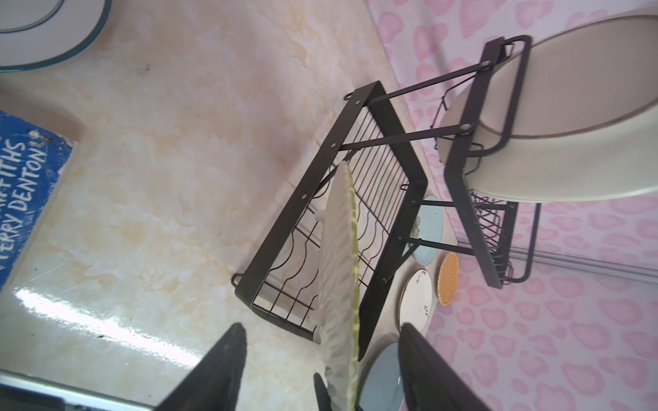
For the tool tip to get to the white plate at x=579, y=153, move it 19.1 centimeters to the right, 4.4 centimeters up and 10.2 centimeters forward.
